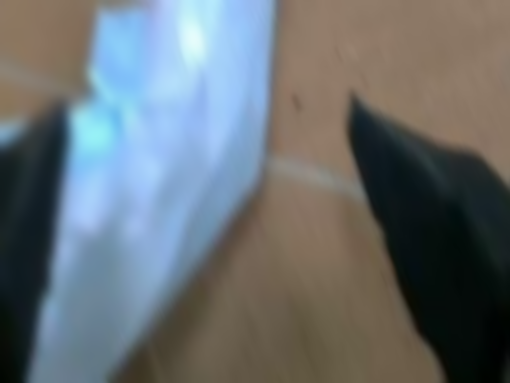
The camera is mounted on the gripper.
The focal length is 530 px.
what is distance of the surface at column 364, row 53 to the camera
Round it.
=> about 0.21 metres
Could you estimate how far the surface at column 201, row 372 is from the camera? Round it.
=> about 0.16 metres
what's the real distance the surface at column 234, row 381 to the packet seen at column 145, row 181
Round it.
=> about 0.06 metres
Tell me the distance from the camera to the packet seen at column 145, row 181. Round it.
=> about 0.18 metres
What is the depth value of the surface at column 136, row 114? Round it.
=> about 0.19 metres
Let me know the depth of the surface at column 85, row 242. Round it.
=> about 0.17 metres
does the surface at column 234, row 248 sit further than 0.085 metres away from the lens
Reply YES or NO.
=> YES
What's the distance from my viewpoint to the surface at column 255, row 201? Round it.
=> about 0.19 metres
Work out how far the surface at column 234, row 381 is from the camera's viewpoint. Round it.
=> about 0.16 metres
